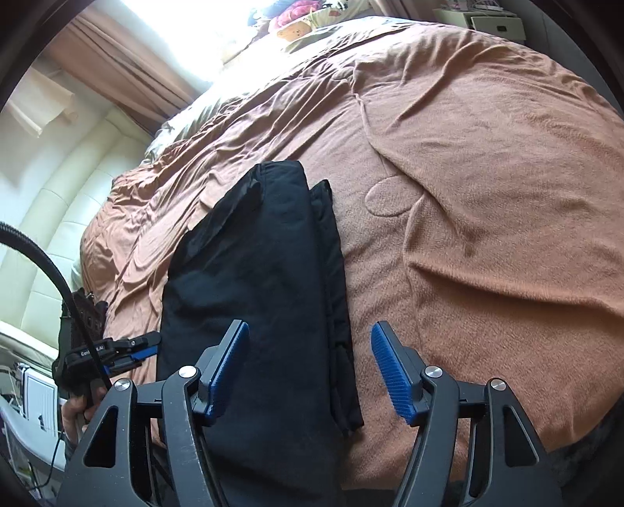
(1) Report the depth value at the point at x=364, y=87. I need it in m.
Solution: The point at x=364, y=87 sits about 0.360 m away.
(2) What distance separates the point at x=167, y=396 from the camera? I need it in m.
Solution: Close to 0.061 m.
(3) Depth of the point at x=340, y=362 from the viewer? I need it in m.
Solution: 0.170 m or so.
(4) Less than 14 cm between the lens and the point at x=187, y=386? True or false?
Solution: True.
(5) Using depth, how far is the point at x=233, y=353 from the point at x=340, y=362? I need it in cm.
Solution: Estimated: 9.9 cm.
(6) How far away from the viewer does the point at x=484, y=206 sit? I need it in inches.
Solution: The depth is 6.8 in.
